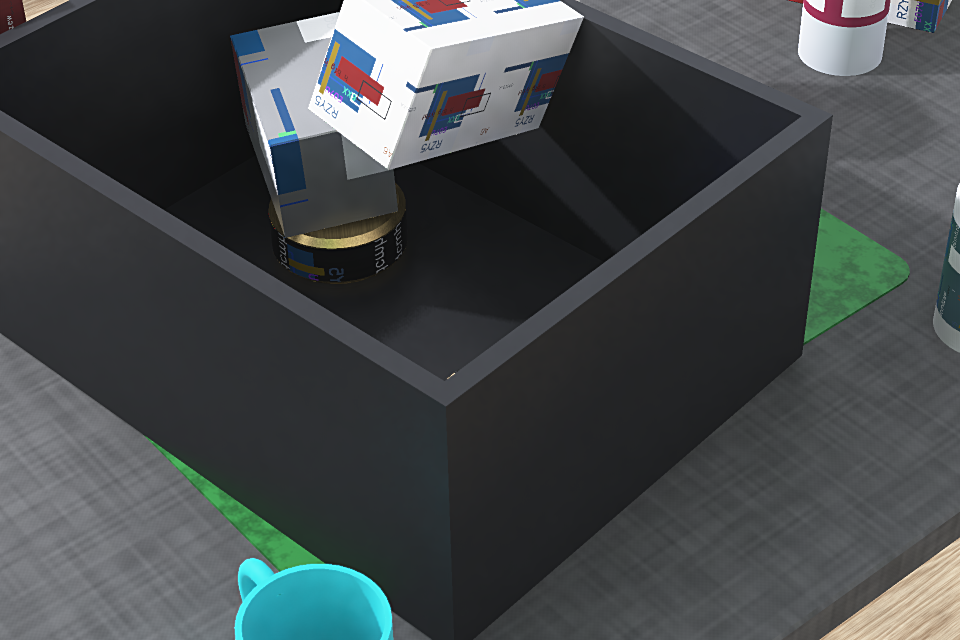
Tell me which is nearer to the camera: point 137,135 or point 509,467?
point 509,467

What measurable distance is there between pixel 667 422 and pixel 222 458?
0.784 ft

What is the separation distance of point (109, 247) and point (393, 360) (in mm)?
204

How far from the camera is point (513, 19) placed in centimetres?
103.9

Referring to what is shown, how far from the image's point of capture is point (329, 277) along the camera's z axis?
3.784 ft

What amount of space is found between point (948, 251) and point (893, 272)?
0.256 feet

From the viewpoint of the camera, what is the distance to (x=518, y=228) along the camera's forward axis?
120.1 cm

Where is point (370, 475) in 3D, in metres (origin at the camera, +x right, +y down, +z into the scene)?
(-0.053, 0.075, 0.910)

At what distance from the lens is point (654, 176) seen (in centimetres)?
110.3

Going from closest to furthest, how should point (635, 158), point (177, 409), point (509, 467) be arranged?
point (509, 467) → point (177, 409) → point (635, 158)

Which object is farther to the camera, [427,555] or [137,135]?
[137,135]

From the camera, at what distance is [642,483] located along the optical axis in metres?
1.021

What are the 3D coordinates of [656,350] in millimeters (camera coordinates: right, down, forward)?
(90, 16, 964)

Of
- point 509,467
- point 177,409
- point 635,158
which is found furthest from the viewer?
point 635,158

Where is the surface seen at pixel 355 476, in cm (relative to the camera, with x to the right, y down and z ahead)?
(-6.1, 7.6, 92.1)

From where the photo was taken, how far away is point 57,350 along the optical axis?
1.091 m

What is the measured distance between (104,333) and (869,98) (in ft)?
1.890

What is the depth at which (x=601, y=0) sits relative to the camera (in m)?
1.420

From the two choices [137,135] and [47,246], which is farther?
[137,135]

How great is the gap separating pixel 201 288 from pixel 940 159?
55.9 centimetres

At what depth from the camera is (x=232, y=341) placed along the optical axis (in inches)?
36.96

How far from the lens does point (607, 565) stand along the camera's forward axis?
99.0 cm

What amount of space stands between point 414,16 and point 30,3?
2.172 m
